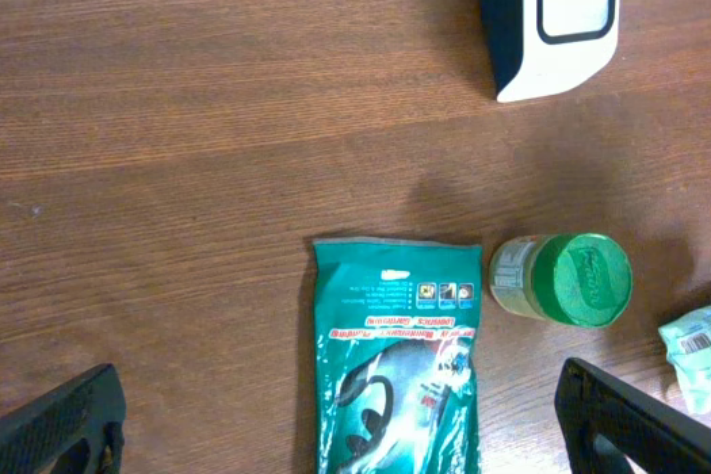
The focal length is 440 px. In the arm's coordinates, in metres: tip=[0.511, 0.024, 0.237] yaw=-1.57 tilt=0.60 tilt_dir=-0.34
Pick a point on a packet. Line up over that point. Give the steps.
Packet: at (397, 290)
Spot straight below the gripper: (269, 306)
Gap right in the picture ≈ 0.097 m
Gap up in the picture ≈ 0.013 m
Picture right, in the arm's axes = (cos(yaw), sin(yaw)) = (cos(-1.57), sin(-1.57)) = (0.001, -1.000)
Picture up, in the arm's axes = (-sin(yaw), cos(yaw)) = (1.000, 0.001)
Move = gap right × picture right + gap up × picture up = 0.097 × (0.001, -1.000) + 0.013 × (1.000, 0.001) = (0.013, -0.097) m
Goal = tip + move = (0.511, 0.024) + (0.013, -0.097) = (0.524, -0.073) m
Length of the move = √(0.013² + (-0.097)²) = 0.098 m
Lined up before moving (within 0.02 m)? 0.098 ≥ 0.02, so no
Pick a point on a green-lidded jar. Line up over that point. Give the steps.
Green-lidded jar: at (559, 275)
Spot straight below the gripper: (269, 306)
Gap right in the picture ≈ 0.191 m
Gap up in the picture ≈ 0.026 m
Picture right, in the arm's axes = (cos(yaw), sin(yaw)) = (cos(-1.57), sin(-1.57)) = (0.001, -1.000)
Picture up, in the arm's axes = (-sin(yaw), cos(yaw)) = (1.000, 0.001)
Move = gap right × picture right + gap up × picture up = 0.191 × (0.001, -1.000) + 0.026 × (1.000, 0.001) = (0.026, -0.191) m
Goal = tip + move = (0.511, 0.024) + (0.026, -0.191) = (0.537, -0.167) m
Length of the move = √(0.026² + (-0.191)²) = 0.193 m
Lined up before moving (within 0.02 m)? 0.193 ≥ 0.02, so no
